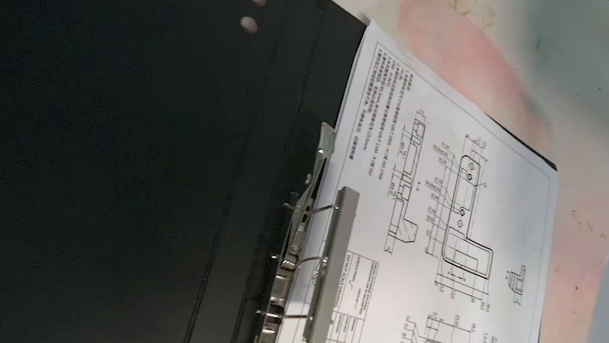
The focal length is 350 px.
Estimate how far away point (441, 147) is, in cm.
23.6
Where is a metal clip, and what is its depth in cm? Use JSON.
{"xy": [328, 262], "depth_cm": 16.3}
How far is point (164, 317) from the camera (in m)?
0.14
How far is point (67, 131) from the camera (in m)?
0.13
